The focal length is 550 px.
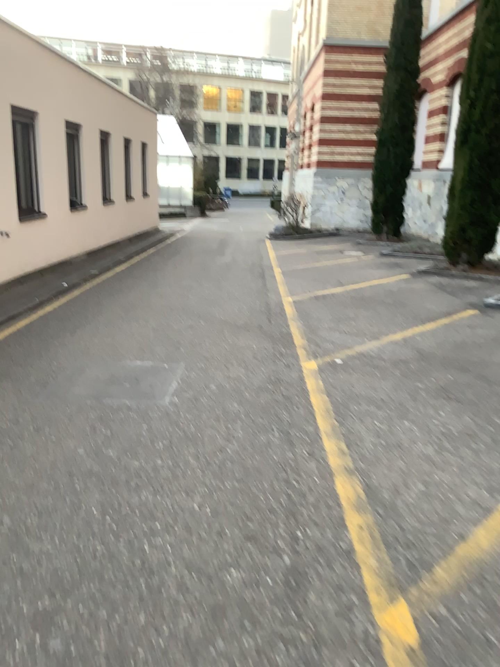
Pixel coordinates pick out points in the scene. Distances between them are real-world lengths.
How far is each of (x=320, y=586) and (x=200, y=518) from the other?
71 centimetres

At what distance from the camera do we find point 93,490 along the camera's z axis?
2.94m

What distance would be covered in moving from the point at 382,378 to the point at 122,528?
2.85 meters

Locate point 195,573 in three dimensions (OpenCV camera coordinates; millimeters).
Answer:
(-225, 1036, 2314)

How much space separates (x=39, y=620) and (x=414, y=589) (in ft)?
4.80

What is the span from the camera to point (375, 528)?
2641 mm

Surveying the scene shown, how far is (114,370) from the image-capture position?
190 inches

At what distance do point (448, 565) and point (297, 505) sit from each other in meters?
0.77

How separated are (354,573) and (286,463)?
3.23 ft

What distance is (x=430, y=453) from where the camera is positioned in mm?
3406

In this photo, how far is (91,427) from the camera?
3.70 metres

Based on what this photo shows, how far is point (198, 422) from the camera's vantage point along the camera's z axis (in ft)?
12.5

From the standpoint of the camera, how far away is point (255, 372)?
4.78 m

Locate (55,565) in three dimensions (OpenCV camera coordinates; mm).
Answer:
(-829, 1020, 2352)

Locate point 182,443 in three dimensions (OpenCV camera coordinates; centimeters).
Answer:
(-42, 74, 350)

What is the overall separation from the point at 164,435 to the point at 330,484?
1164 mm

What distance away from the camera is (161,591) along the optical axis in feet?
7.25

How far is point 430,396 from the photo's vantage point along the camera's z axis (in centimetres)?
439
